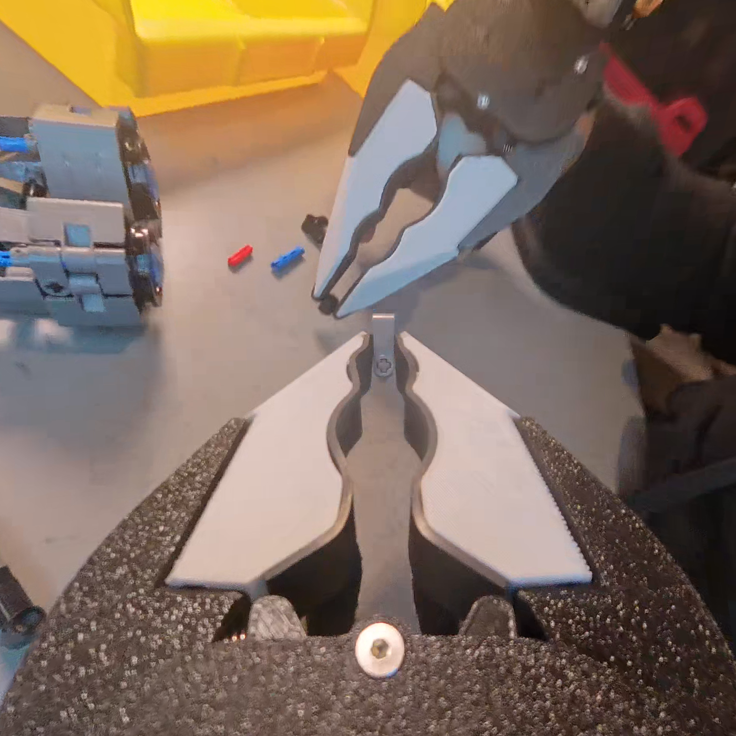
range the point at (398, 320) to the slim grey beam at (382, 330):
0.106 m.
deeper of the small black round pin at (326, 307) and the slim grey beam at (382, 330):
The small black round pin.
viewer distance to the point at (218, 120):
0.269 m.
camera-nearest of the point at (476, 154) and the point at (672, 4):
The point at (476, 154).
range to the point at (699, 277):
0.314 m.
